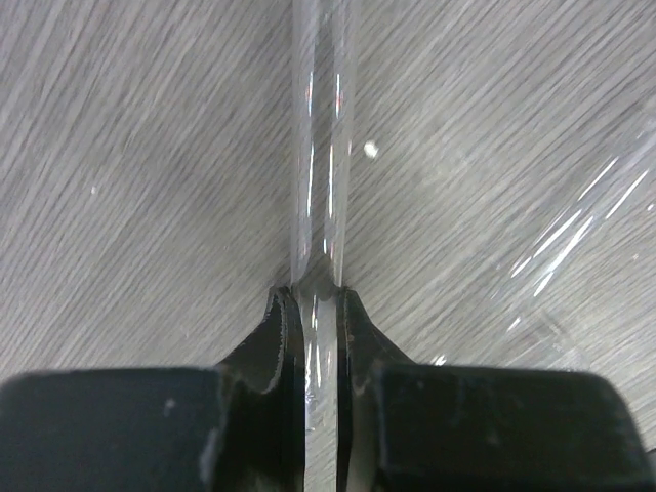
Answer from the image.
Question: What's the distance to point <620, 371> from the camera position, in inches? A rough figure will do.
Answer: 6 inches

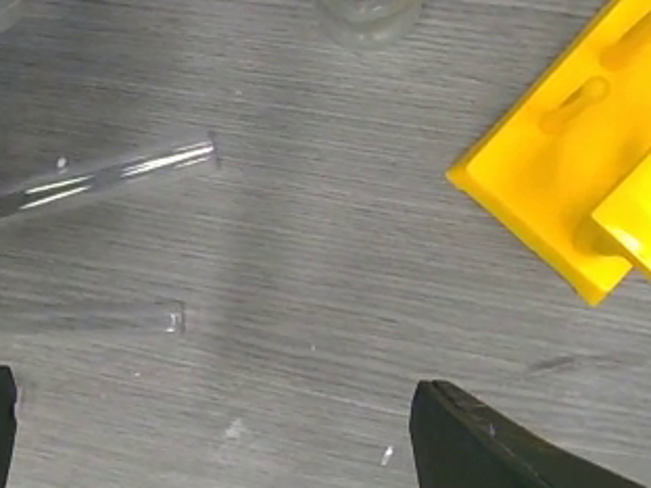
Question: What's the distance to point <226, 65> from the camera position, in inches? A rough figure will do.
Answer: 14 inches

